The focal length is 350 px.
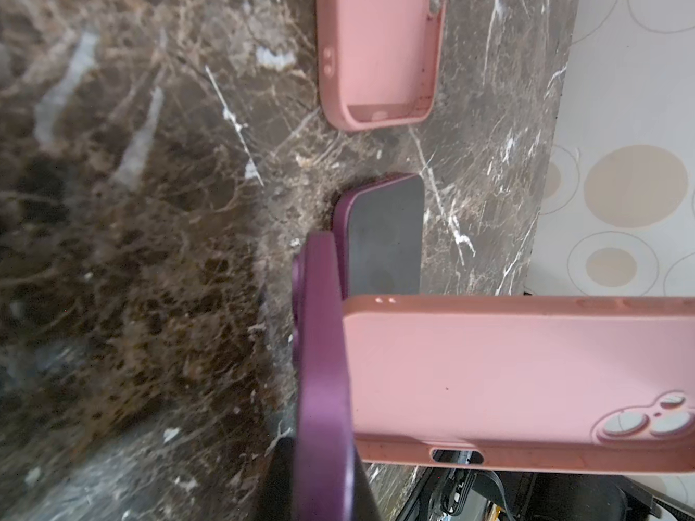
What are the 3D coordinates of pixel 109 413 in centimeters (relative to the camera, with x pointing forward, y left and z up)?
(8.4, 6.1, -3.7)

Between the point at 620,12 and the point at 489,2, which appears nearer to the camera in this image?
the point at 489,2

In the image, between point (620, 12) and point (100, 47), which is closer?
point (100, 47)

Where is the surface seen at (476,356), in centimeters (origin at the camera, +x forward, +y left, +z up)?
(13.1, -4.5, -3.2)

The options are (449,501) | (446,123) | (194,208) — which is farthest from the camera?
(449,501)

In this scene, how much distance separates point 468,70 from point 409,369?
179 millimetres

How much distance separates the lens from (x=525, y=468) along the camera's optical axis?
153mm

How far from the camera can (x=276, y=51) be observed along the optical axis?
0.103 meters

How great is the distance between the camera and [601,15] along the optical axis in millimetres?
479

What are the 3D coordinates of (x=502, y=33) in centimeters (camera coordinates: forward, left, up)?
(25.5, -10.7, 14.8)

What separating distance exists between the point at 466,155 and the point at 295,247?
6.76 inches

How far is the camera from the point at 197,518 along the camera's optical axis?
0.117 m

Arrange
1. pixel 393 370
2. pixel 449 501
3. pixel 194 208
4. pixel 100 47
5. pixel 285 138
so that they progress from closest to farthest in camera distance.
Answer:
1. pixel 100 47
2. pixel 194 208
3. pixel 285 138
4. pixel 393 370
5. pixel 449 501

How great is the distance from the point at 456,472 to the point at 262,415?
13.27 inches

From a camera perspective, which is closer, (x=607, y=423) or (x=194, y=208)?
(x=194, y=208)

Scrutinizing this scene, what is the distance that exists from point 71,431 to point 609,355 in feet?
0.541

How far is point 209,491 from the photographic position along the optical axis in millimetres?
119

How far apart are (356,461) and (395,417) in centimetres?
7.4

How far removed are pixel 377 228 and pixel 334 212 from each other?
26mm

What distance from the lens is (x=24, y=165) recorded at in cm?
6.1

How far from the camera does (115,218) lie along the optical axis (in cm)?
7.6

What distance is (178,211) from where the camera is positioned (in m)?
0.088

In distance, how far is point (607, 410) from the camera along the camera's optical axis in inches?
5.73
